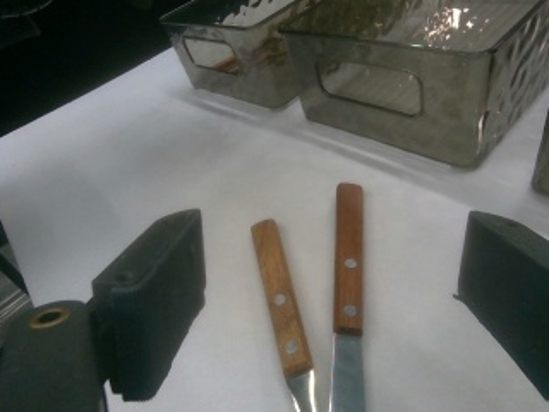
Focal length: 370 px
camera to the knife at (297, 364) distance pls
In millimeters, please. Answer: 160 mm
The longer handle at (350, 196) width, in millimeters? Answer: 14 mm
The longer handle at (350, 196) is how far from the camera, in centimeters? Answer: 22.6 cm
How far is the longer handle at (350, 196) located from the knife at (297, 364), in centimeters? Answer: 10.4 cm
